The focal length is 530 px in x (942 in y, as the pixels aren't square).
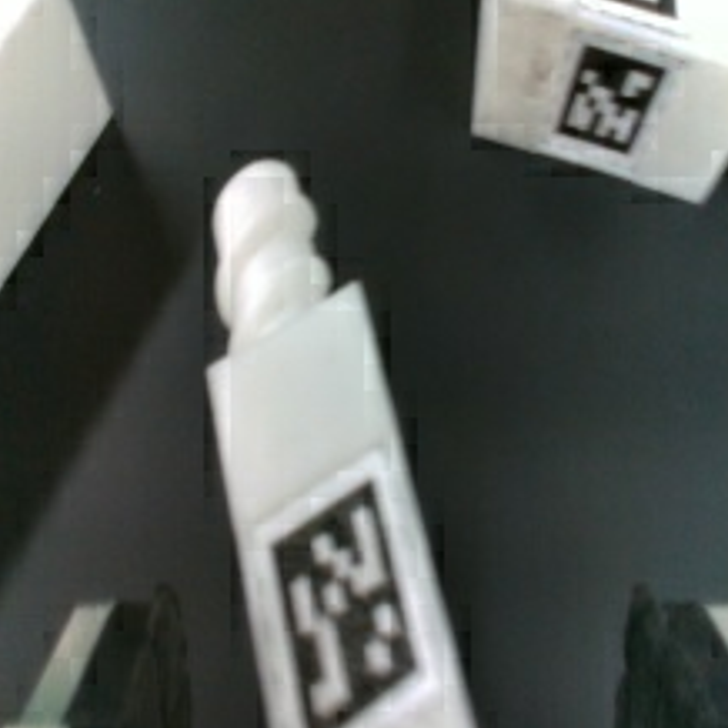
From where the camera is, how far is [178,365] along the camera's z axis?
0.130 meters

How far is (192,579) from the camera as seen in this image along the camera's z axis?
0.388 feet

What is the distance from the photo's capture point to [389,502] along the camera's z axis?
93 millimetres

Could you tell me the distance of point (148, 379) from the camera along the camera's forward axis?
129mm

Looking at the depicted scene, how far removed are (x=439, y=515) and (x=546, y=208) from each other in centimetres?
5.8

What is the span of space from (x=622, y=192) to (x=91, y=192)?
0.470 ft

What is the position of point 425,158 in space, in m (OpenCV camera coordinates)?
(0.017, -0.032, 0.146)

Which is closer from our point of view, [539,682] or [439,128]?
[539,682]

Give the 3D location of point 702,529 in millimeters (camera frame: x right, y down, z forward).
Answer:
(80, 22, 124)

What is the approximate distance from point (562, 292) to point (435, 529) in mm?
50

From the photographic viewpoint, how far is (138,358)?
0.426 feet

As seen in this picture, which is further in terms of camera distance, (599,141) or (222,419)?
(599,141)

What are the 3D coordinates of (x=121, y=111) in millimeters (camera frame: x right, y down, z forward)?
(-66, -39, 146)

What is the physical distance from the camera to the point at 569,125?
0.459ft

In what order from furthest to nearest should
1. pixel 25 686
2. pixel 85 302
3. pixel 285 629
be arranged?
pixel 85 302 > pixel 25 686 > pixel 285 629

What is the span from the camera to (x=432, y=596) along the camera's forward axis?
0.297ft

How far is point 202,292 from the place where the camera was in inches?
5.30

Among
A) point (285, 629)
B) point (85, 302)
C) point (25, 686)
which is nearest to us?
point (285, 629)

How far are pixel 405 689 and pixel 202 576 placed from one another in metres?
0.054

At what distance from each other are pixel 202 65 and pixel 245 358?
0.075 m

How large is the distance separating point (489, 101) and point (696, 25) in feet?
0.157

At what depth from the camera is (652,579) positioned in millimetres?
121

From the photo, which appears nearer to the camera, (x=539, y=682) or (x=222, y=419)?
(x=222, y=419)
